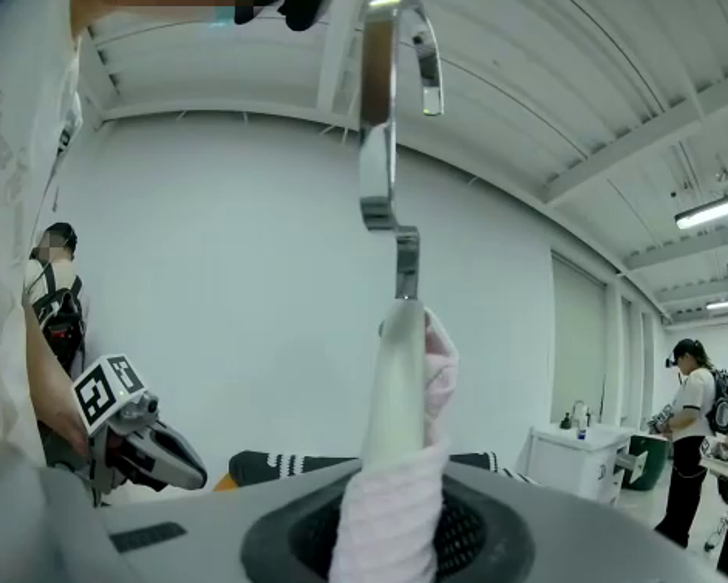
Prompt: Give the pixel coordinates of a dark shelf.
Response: I can't tell, because I don't see any dark shelf.

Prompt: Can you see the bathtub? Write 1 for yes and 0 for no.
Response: 0

